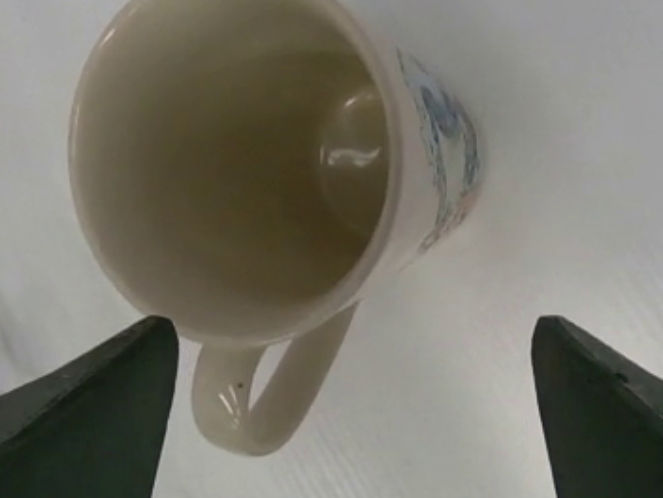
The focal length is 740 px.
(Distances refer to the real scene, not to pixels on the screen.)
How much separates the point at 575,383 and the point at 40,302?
334mm

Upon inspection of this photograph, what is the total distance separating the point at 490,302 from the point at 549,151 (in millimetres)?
64

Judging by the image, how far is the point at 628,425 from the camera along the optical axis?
95 mm

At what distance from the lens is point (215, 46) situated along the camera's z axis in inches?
8.07

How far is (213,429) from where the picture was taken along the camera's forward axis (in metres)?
0.21

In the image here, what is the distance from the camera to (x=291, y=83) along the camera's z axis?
26.2 cm

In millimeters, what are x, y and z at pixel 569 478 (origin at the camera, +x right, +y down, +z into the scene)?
(40, 39, 123)

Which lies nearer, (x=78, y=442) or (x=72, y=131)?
(x=78, y=442)

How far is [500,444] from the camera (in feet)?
0.98

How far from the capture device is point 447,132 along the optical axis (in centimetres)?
22.7

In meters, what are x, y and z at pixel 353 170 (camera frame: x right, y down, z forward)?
(0.009, -0.033, 0.311)

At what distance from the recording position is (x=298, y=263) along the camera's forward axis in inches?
10.28

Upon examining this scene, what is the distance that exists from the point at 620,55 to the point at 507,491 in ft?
0.58

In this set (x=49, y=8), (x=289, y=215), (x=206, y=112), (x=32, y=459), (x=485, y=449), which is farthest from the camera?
(x=49, y=8)

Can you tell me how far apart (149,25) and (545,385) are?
13.0 cm

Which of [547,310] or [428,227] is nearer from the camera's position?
[428,227]

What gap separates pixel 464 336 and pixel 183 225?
132mm

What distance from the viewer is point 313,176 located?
310 mm

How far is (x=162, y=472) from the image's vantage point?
0.37m

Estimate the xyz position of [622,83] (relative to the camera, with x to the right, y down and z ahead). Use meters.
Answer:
(0.108, -0.061, 0.267)

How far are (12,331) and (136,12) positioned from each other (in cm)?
26.8

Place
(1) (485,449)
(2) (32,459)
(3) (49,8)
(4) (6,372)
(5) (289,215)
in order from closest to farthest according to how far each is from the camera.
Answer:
(2) (32,459)
(5) (289,215)
(1) (485,449)
(3) (49,8)
(4) (6,372)

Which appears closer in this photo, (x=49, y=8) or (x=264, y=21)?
(x=264, y=21)
